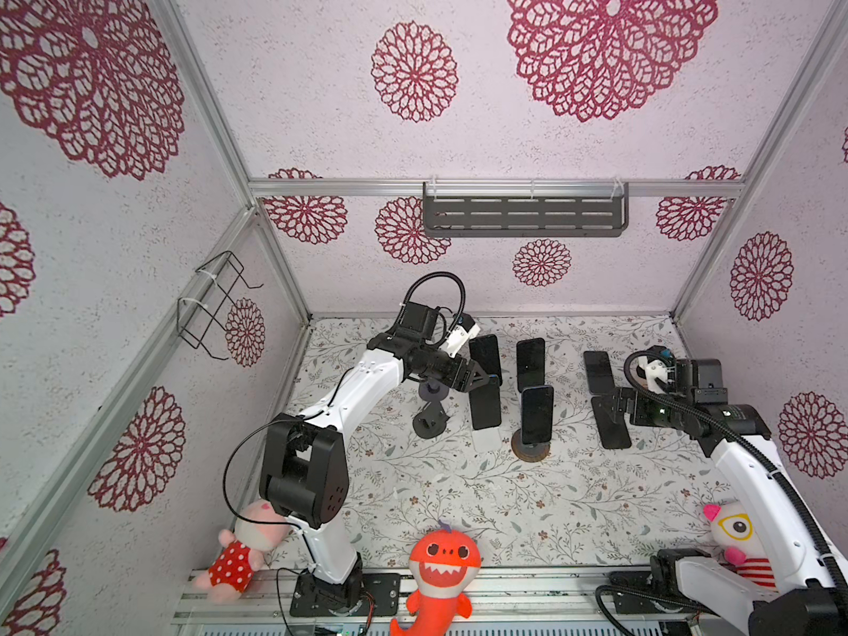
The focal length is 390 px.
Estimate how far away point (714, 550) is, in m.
0.81
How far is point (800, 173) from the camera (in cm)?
81.8
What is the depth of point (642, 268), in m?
1.17
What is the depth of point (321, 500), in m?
0.48
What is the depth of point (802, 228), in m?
0.81
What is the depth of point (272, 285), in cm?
111.5
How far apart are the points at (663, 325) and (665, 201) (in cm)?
38.6
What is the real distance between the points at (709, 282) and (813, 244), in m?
0.35
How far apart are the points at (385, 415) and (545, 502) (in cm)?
44.5
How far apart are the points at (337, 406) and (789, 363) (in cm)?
92.5
